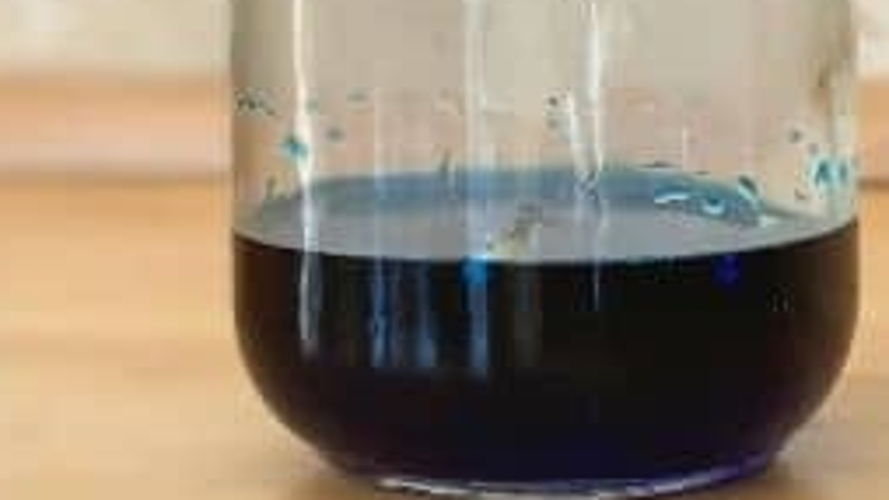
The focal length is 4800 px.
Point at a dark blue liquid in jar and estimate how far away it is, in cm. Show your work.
Pixel: (544, 326)
Opposite edges: (243, 319), (845, 333)
Span in pixels = √((845 - 243)² + (333 - 319)²) = 602 px
True span ≈ 7.5 cm
Distance = focal length · true span / span in pixels = 4800 · 7.5 / 602 = 59.8 cm
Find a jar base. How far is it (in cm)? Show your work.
Pixel: (568, 487)
Opposite edges: (355, 477), (768, 466)
Span in pixels = √((768 - 355)² + (477 - 466)²) = 413 px
True span ≈ 5.2 cm
Distance = focal length · true span / span in pixels = 4800 · 5.2 / 413 = 60.4 cm
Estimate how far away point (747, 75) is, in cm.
63.0
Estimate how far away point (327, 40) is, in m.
0.631
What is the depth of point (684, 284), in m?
0.591
